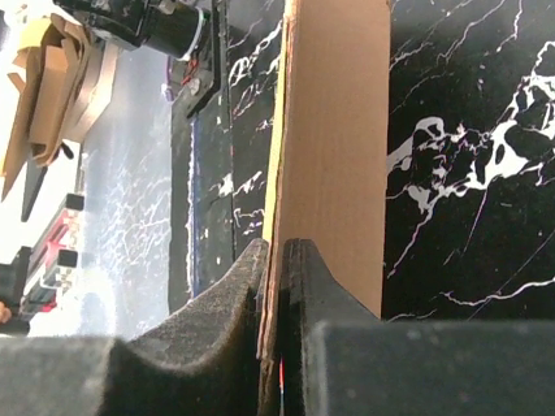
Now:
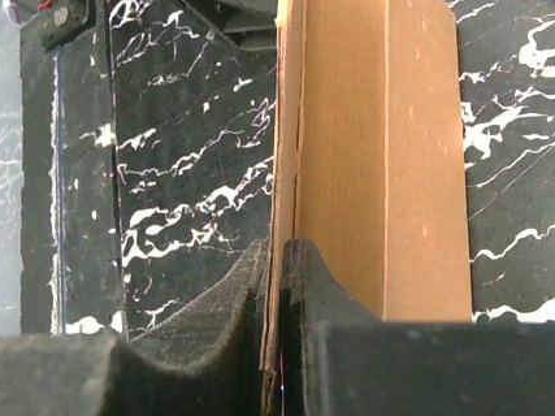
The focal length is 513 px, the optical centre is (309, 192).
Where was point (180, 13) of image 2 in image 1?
[278, 59]
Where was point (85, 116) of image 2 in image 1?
[212, 170]
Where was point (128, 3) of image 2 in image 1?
[241, 61]
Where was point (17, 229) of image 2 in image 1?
[166, 279]
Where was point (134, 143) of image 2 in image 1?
[246, 187]
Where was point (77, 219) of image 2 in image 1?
[207, 265]
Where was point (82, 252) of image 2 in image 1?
hidden
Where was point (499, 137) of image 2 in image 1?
out of view
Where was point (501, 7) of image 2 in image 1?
out of view
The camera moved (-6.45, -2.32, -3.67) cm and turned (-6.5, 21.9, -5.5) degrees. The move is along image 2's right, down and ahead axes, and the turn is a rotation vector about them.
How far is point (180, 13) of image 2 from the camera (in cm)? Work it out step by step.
In image 1: (278, 59)
Lens distortion: small
With the camera's turn undone = (278, 59) rotated by (6.5, -21.9, 5.5) degrees = (79, -36)
Disparity in x = 79 - 180 = -101 px
Pixels from centre = 79 - 309 = -230 px
Depth = (focal length × move right - pixels from centre × move ahead) / disparity = (513 × (-6.45) - (-230) × (-3.67)) / (-101) = (-3308.85 - 844.1) / (-101) = -4152.95 / (-101) = 41.1 cm
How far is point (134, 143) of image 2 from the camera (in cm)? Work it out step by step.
In image 1: (246, 187)
Lens distortion: small
With the camera's turn undone = (246, 187) rotated by (6.5, -21.9, 5.5) degrees = (28, 106)
Disparity in x = 28 - 134 = -106 px
Pixels from centre = 28 - 309 = -281 px
Depth = (focal length × move right - pixels from centre × move ahead) / disparity = (513 × (-6.45) - (-281) × (-3.67)) / (-106) = (-3308.85 - 1031.27) / (-106) = -4340.12 / (-106) = 40.9 cm
